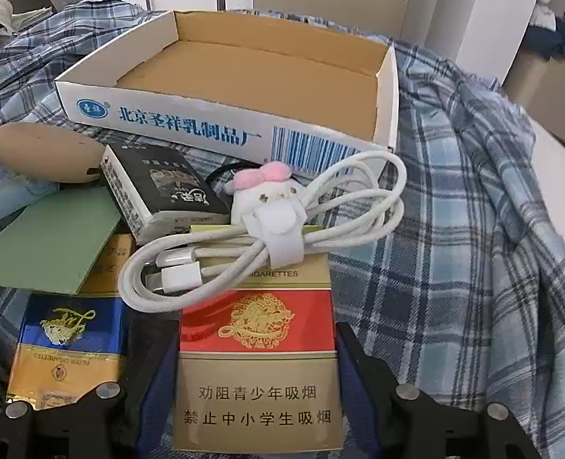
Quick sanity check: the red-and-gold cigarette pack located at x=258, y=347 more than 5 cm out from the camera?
yes
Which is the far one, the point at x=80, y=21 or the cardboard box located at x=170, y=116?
the point at x=80, y=21
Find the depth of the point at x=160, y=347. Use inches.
roughly 3.6 in
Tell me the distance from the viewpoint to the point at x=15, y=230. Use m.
roughly 0.127 m
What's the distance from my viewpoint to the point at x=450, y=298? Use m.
roughly 0.155 m
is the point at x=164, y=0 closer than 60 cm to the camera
no
